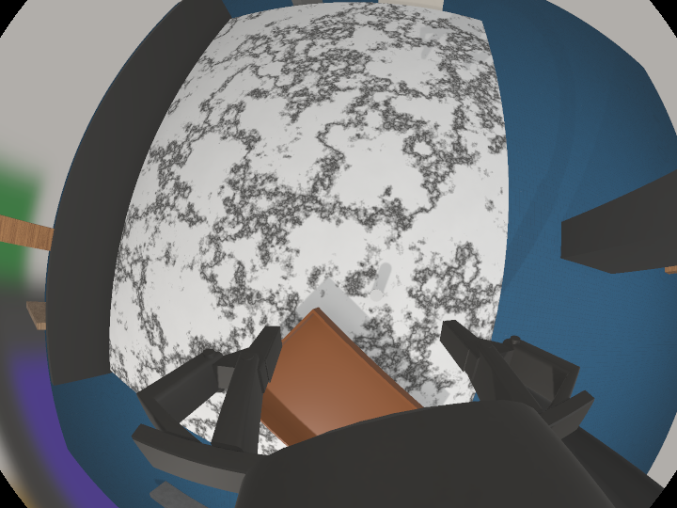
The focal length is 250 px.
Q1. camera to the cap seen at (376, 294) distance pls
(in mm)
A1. About 369 mm.

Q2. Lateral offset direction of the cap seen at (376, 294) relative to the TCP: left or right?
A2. Right.

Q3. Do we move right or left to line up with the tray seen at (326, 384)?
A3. Left.

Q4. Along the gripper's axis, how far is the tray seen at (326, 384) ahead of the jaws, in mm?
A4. About 242 mm.

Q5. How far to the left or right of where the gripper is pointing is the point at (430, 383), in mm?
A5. 149 mm right.

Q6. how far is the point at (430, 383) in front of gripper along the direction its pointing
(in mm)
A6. About 217 mm.

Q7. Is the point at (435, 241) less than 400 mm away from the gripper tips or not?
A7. Yes.

